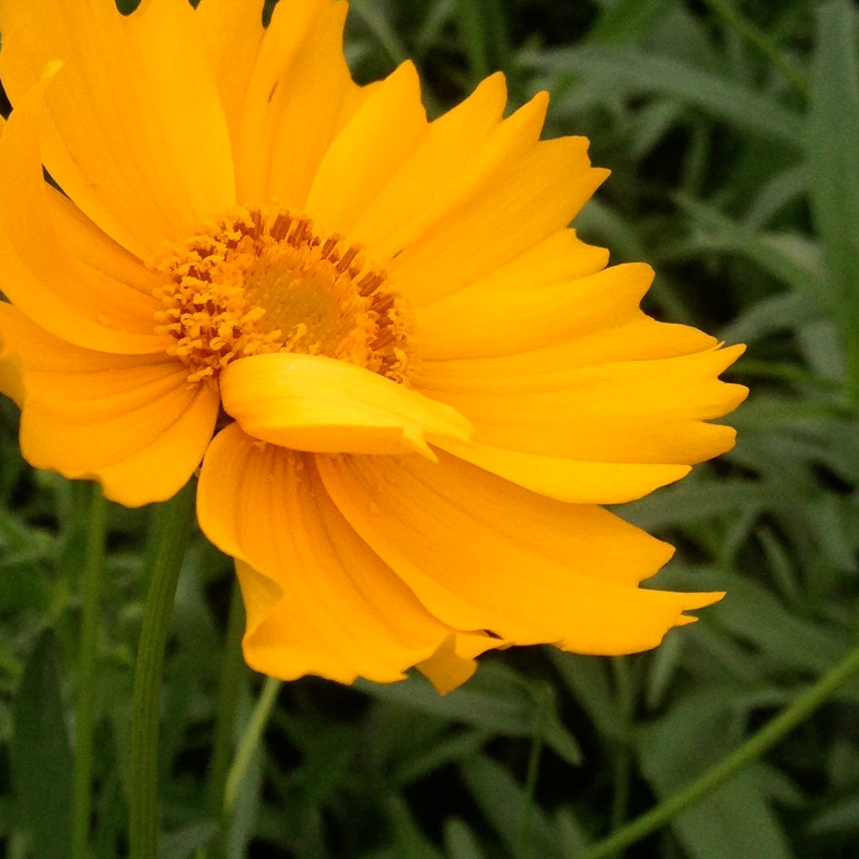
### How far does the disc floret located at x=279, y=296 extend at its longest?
1.5 centimetres

